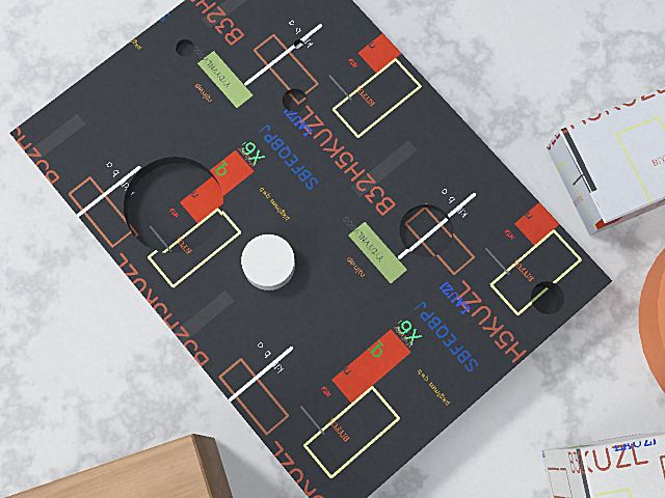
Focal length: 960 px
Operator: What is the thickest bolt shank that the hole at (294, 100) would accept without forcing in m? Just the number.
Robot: 0.01
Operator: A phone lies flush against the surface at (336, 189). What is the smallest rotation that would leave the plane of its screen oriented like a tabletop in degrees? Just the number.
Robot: 0
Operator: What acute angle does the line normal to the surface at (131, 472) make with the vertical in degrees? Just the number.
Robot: 0
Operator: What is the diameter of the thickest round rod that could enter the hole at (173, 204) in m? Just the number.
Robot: 0.04
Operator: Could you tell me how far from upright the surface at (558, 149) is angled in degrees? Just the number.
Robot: 0
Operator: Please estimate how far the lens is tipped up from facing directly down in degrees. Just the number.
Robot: 12
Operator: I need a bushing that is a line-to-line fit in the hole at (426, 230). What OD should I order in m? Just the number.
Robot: 0.02
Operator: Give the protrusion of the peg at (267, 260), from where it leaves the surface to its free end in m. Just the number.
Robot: 0.01
